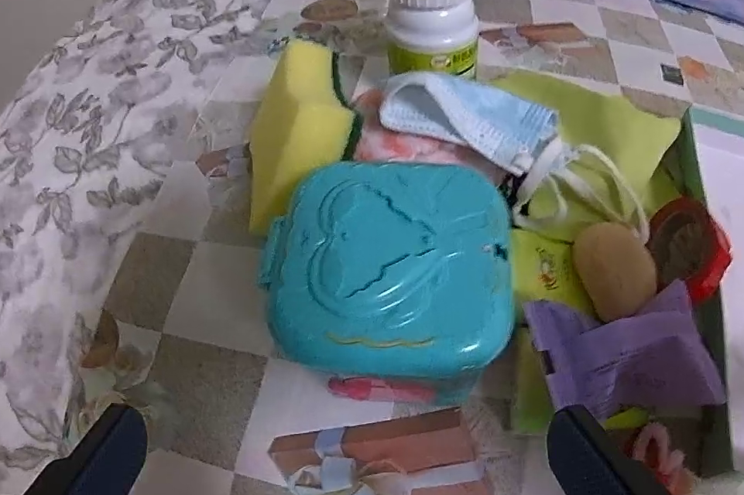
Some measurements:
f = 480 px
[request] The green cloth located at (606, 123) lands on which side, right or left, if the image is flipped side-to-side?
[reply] left
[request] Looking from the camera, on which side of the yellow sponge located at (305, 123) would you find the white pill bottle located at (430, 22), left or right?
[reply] right
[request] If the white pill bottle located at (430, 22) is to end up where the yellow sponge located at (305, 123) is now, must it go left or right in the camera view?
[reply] left
